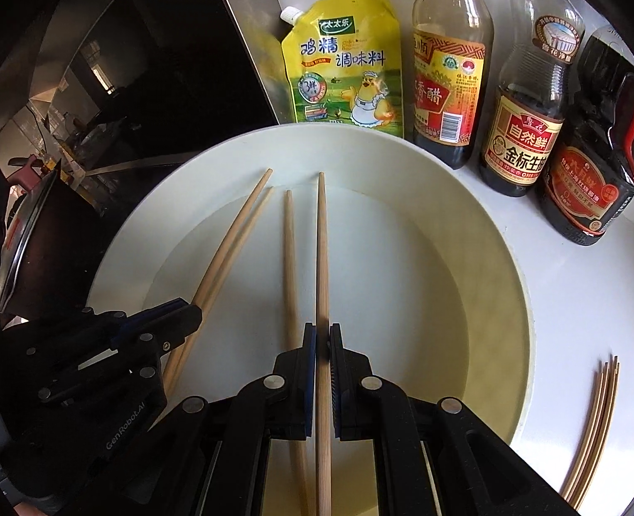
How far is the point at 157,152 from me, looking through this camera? Estimated at 359 mm.
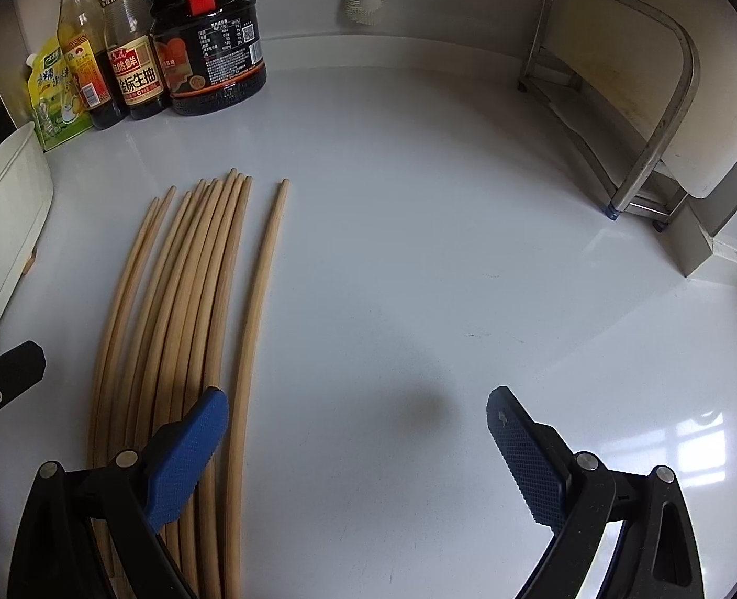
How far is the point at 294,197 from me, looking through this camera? Estimated at 177 mm.
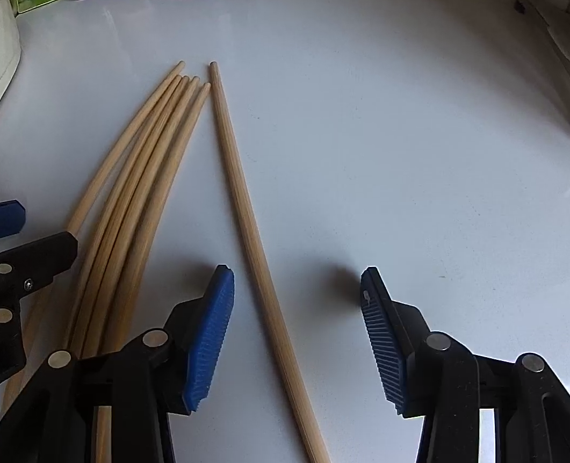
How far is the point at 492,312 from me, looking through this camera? Estimated at 118 mm.
